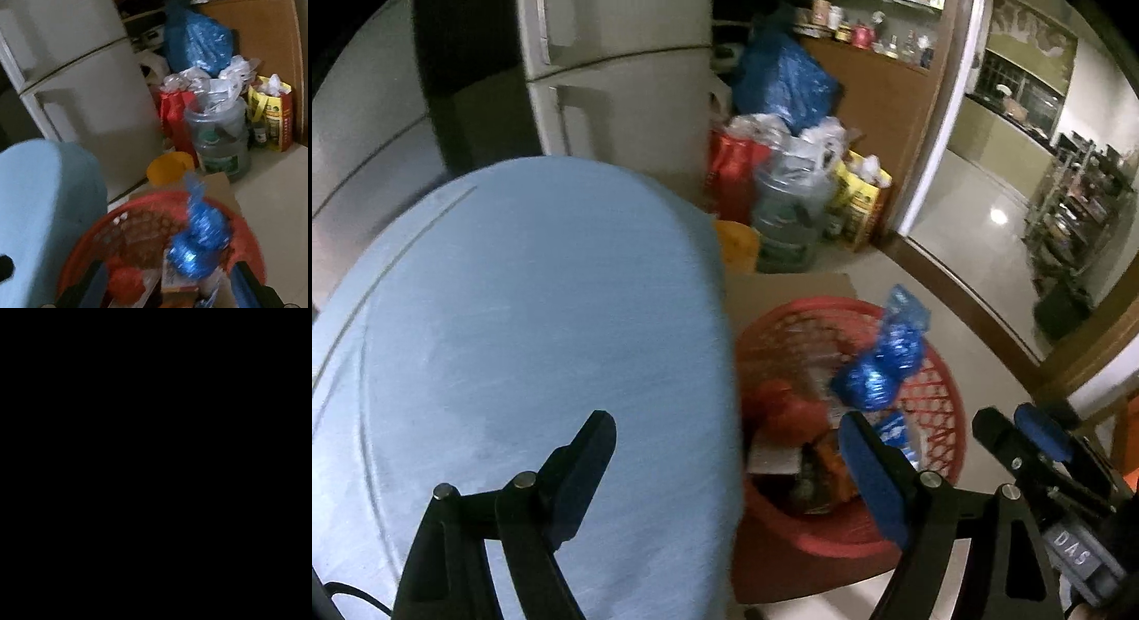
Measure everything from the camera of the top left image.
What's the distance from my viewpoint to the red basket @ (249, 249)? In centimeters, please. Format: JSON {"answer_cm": 21.1}
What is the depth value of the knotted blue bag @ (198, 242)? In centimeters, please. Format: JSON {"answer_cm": 24.7}
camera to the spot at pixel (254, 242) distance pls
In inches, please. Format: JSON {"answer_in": 8.4}
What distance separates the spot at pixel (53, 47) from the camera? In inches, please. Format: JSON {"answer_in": 30.8}
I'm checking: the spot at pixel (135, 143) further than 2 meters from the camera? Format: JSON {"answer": false}
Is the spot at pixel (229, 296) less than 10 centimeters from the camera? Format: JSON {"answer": false}
